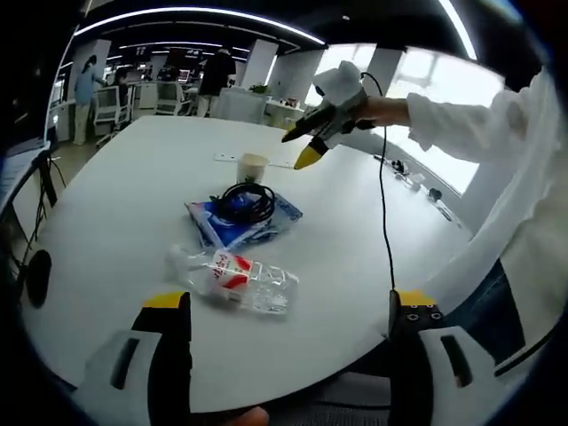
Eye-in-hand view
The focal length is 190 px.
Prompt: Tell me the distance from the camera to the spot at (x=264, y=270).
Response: around 8.5 inches

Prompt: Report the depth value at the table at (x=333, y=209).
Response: around 19.8 inches

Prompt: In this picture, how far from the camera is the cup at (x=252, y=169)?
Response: around 15.3 inches

